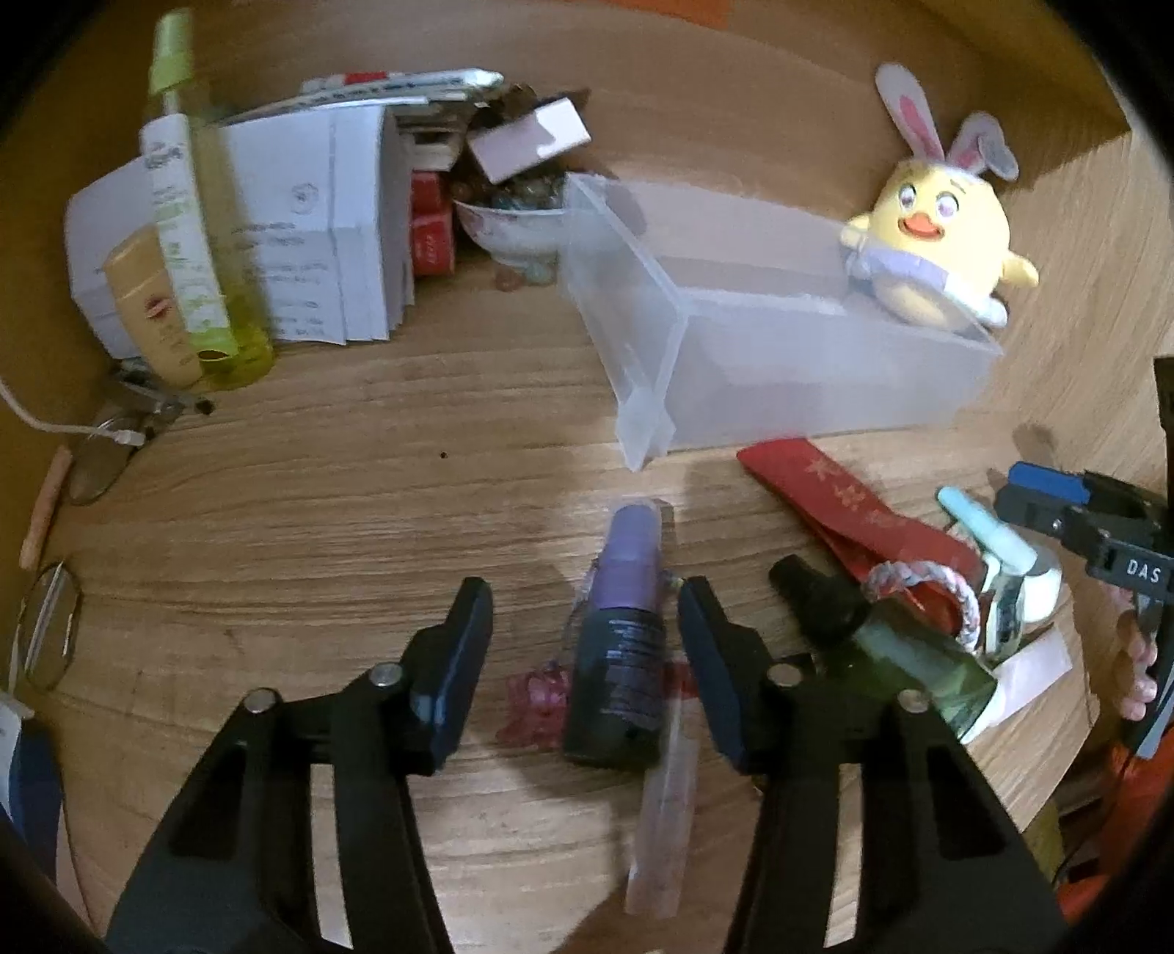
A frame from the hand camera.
Prompt: in this photo, which way does the red packet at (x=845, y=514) have to slide to end up at the dark bottle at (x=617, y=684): right or left?
A) right
B) left
Response: B) left

Prompt: On screen, is the dark bottle positioned down or up compared with the red packet?
A) down
B) up
Response: A) down

Prompt: Which is it for the red packet to reach the dark bottle: farther from the camera, or closer to it?
A) farther
B) closer
Response: B) closer

Prompt: Is the dark bottle too broad to fit between fingers with a 1 cm opening?
A) No
B) Yes
Response: B) Yes

